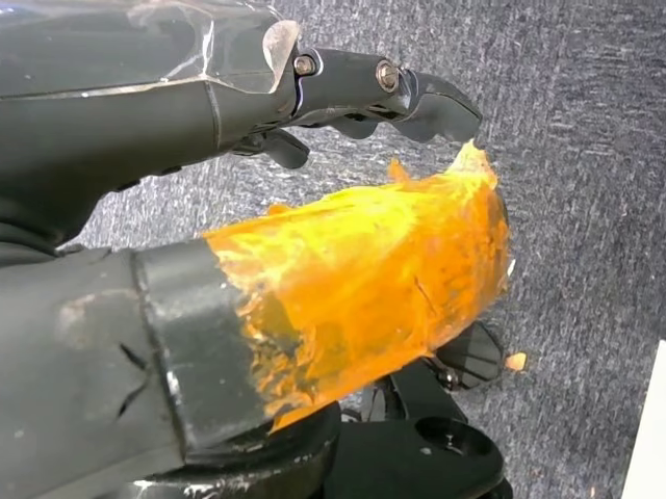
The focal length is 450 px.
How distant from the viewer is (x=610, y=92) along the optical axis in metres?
0.555

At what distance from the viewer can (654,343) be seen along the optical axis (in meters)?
0.530

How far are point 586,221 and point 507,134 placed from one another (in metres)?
0.161

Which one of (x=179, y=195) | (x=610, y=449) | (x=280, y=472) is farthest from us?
(x=179, y=195)

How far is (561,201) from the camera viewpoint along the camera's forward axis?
58.1cm

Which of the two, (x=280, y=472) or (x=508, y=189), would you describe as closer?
(x=280, y=472)

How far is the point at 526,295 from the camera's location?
0.602 m

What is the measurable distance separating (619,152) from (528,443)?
16.06 inches

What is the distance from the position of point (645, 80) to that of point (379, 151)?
0.365 metres

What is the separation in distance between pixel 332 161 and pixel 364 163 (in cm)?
5.7

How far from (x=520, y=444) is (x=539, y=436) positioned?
29 mm

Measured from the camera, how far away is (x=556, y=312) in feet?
1.912

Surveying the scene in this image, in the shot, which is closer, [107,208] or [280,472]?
[280,472]

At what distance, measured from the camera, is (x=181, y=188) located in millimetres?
858

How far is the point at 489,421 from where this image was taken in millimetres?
622

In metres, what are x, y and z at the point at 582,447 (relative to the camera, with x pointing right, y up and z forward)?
(0.329, -0.262, 0.569)

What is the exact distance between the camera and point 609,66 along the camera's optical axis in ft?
1.821

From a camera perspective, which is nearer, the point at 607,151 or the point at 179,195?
the point at 607,151

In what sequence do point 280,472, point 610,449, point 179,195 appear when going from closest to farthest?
point 280,472, point 610,449, point 179,195

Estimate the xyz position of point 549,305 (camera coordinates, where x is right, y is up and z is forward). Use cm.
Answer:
(29.3, -7.5, 58.7)

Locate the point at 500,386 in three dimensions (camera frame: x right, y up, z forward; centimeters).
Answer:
(23.5, -19.2, 61.6)

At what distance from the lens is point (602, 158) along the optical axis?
1.832 ft

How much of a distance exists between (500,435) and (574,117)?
1.470ft
